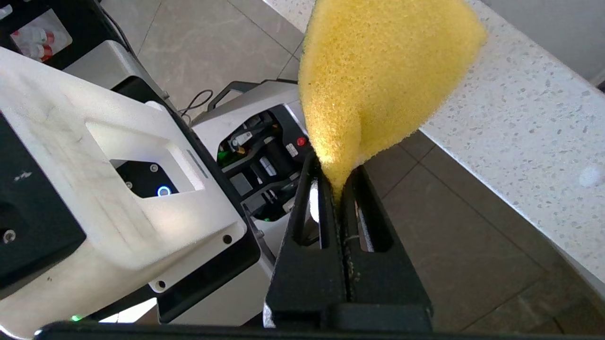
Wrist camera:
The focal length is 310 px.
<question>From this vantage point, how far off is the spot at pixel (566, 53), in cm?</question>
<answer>37.8</answer>
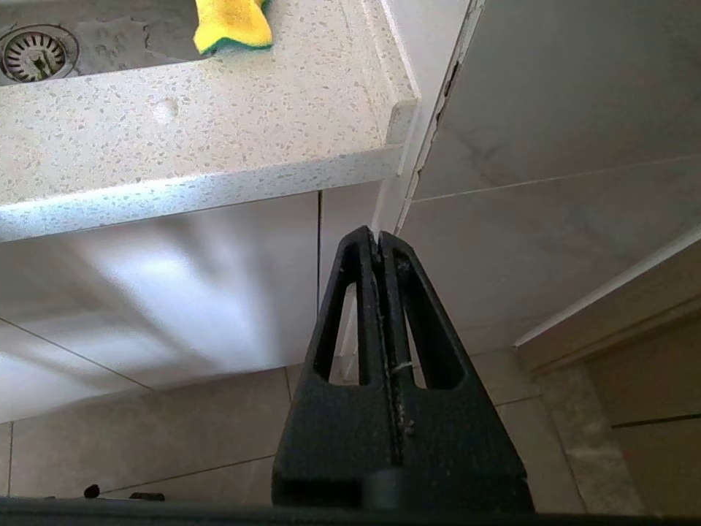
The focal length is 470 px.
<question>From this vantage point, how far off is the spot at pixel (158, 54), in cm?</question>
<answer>65.1</answer>
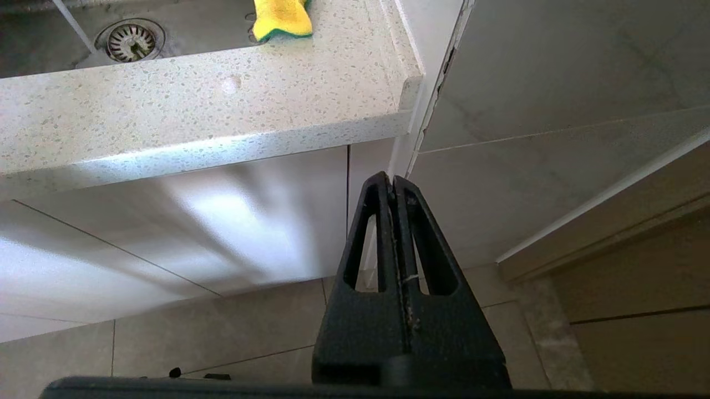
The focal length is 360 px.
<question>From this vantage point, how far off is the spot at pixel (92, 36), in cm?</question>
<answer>66.7</answer>
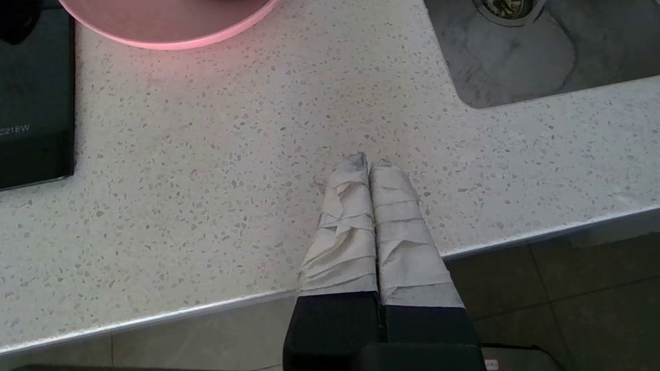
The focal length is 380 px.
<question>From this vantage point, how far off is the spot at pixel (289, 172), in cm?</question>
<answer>27.3</answer>
